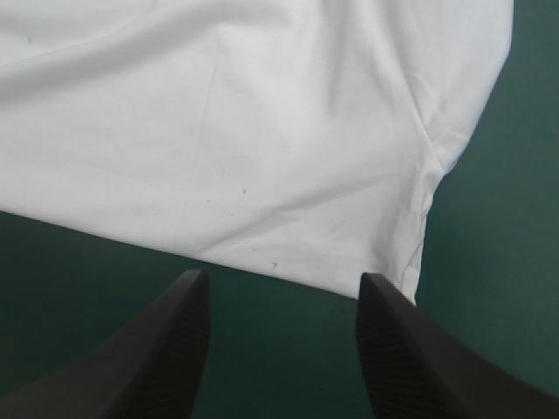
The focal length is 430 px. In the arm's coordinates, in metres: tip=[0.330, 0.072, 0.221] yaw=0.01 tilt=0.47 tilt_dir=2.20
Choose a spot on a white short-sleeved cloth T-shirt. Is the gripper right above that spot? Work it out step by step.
White short-sleeved cloth T-shirt: pixel (276, 139)
Where the gripper would land: (345, 248)
Gap right in the picture ~ -0.044 m
Gap up in the picture ~ 0.065 m
Picture right, in the arm's axes = (cos(yaw), sin(yaw)) = (cos(0.01), sin(0.01)) = (1.000, 0.010)
Picture up, in the arm's axes = (-sin(yaw), cos(yaw)) = (-0.010, 1.000)
Move = gap right * picture right + gap up * picture up = -0.044 * (1.000, 0.010) + 0.065 * (-0.010, 1.000) = (-0.045, 0.065) m
New position = tip + move = (0.330, 0.072) + (-0.045, 0.065) = (0.285, 0.137) m
Distance to move = sqrt((-0.045)**2 + 0.065**2) = 0.079 m
Lined up (within 0.02 m)? 0.079 >= 0.02, so no
